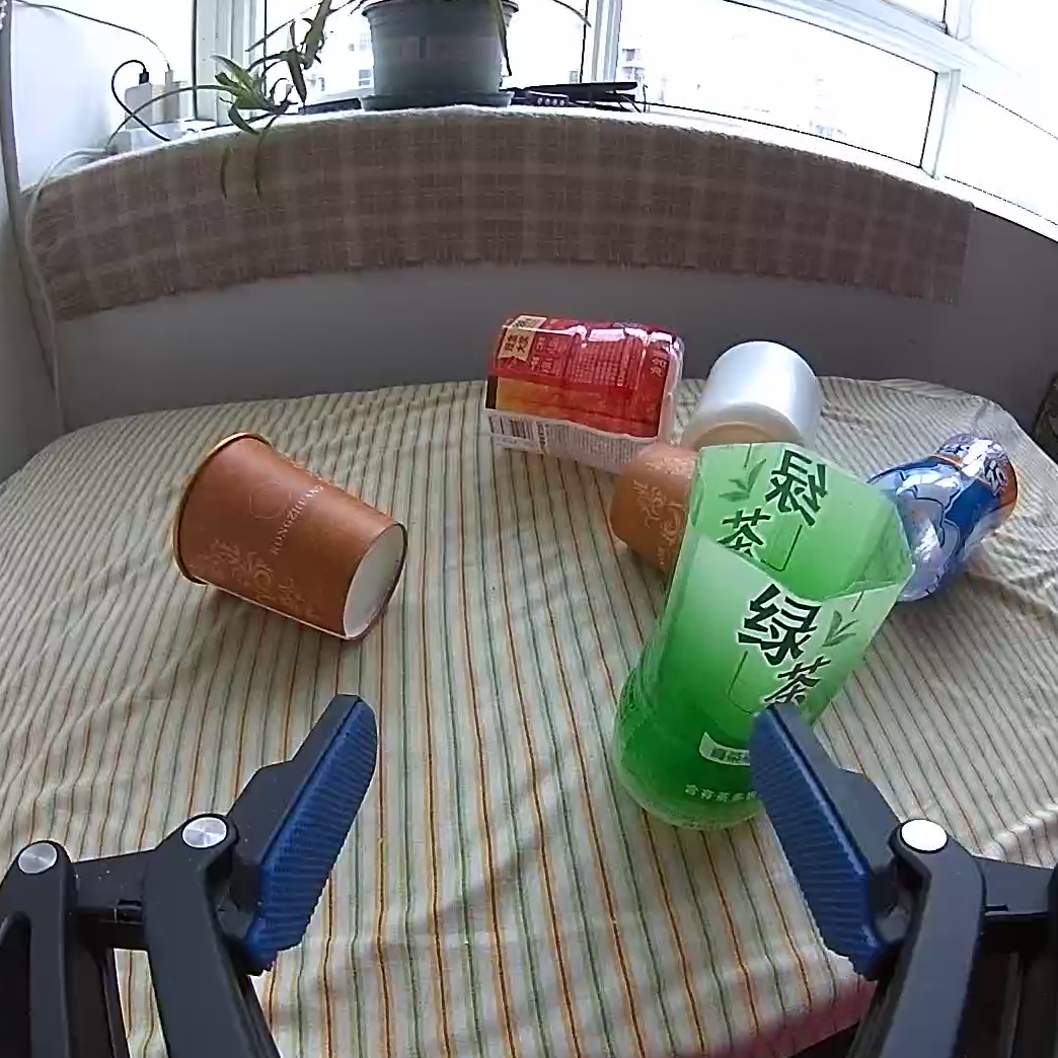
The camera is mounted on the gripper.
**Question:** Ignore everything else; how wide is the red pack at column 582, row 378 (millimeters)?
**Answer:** about 96 millimeters

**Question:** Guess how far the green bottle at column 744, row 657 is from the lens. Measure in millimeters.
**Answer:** about 138 millimeters

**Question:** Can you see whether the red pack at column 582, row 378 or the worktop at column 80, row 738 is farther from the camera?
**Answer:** the red pack

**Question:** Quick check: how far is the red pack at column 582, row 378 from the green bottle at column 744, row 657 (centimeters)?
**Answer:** about 20.0 centimeters

